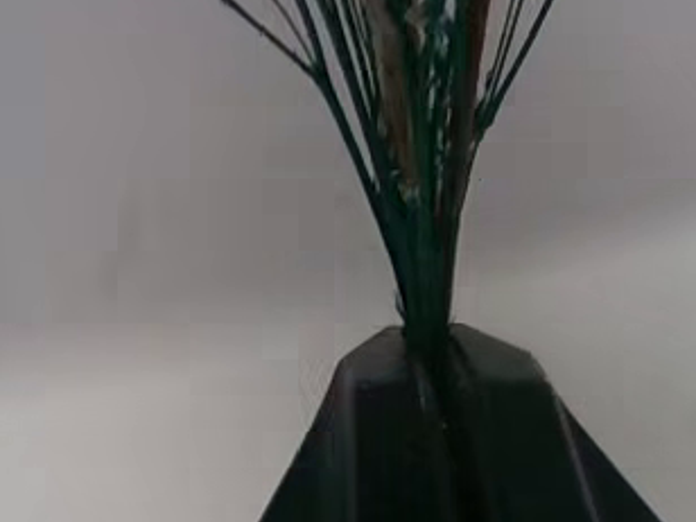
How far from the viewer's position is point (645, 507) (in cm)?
6.9

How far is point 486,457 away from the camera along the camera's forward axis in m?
0.070

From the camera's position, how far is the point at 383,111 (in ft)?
0.300

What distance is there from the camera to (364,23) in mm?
91

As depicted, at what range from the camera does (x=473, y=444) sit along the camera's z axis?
72 millimetres

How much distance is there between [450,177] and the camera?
0.301ft

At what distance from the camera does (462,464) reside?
72 millimetres

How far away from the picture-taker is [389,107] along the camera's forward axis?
9.1cm
